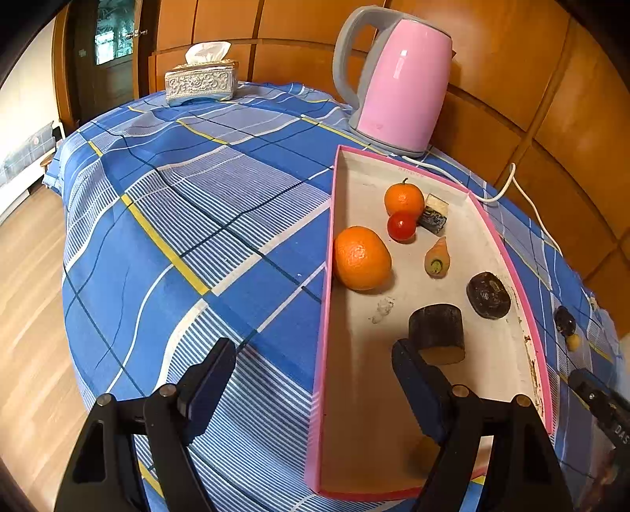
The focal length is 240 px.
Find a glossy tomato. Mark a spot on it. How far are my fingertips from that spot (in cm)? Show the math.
Where the fingertips would meet: pixel (312, 337), depth ≈ 13.1 cm
Glossy tomato: pixel (402, 225), depth ≈ 18.8 cm
Ahead = object depth - fingertip depth = 18.8 - 13.1 = 5.7 cm
Right of the fingertips ≈ 7.4 cm
Down from the fingertips ≈ -7.5 cm
Straight-line distance = sqrt(ahead^2 + right^2 + down^2) = sqrt(5.7^2 + 7.4^2 + (-7.5)^2) = 12.0 cm
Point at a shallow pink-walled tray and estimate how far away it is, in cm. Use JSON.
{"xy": [332, 253], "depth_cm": 14.6}
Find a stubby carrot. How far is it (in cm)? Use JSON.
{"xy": [437, 260], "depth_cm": 17.2}
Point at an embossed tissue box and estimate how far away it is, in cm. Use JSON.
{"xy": [202, 82], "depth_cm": 37.0}
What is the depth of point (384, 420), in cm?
11.3
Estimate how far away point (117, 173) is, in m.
0.207
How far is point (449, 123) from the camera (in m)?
0.384
